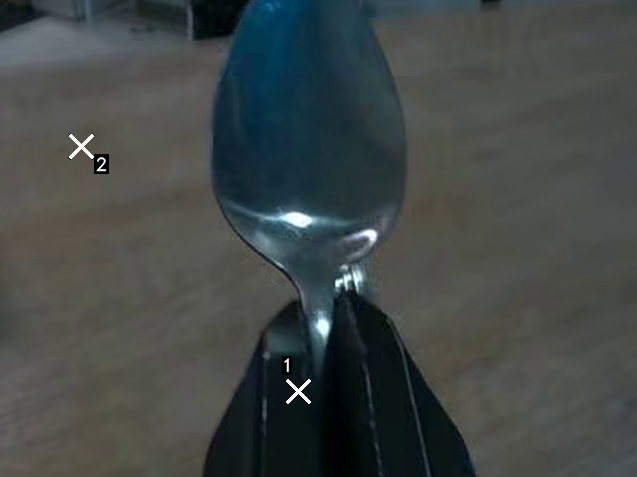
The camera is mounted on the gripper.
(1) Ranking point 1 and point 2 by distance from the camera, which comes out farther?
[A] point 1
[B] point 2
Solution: [B]
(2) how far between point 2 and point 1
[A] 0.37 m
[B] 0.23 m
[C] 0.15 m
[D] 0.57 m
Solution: [A]
